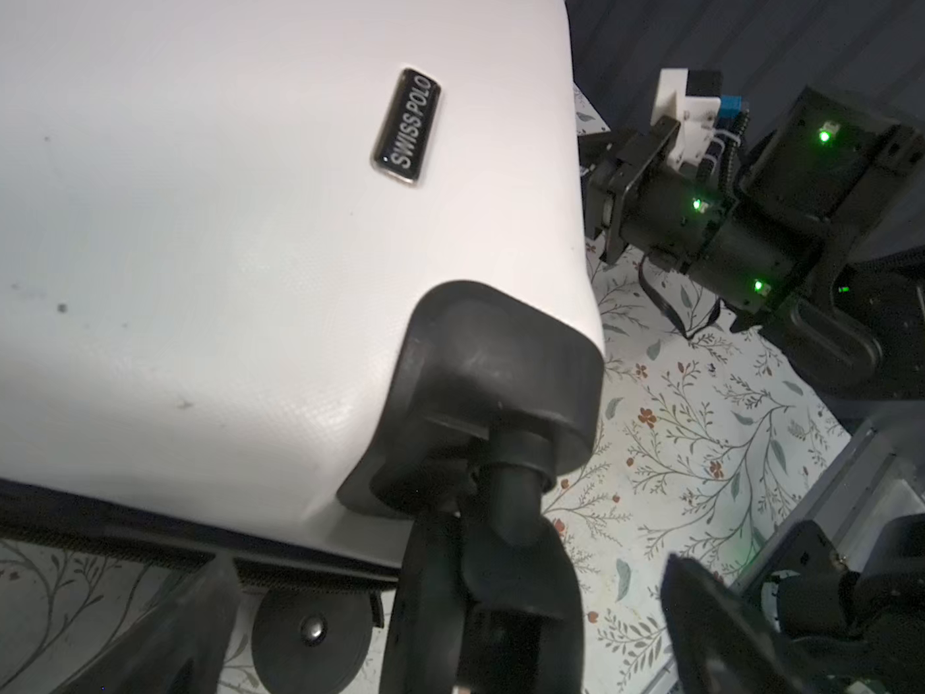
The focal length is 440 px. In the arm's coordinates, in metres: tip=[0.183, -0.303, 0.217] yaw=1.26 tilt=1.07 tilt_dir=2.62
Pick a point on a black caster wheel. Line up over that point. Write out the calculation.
Black caster wheel: pixel (314, 629)
Where the gripper would land: (327, 617)
Error right in the picture ≈ -0.006 m
Error up in the picture ≈ -0.005 m
Picture right, in the arm's axes = (cos(yaw), sin(yaw)) = (cos(1.26), sin(1.26)) = (0.306, 0.952)
Picture up, in the arm's axes = (-sin(yaw), cos(yaw)) = (-0.952, 0.306)
Move = error right · picture right + error up · picture up = -0.006 · (0.306, 0.952) + (-0.005) · (-0.952, 0.306) = (0.003, -0.007) m
Target = tip + move = (0.183, -0.303) + (0.003, -0.007) = (0.186, -0.310) m
Distance to move = √(0.003² + (-0.007)²) = 0.008 m
Lined up already (within 0.02 m)? 0.008 < 0.02, so yes
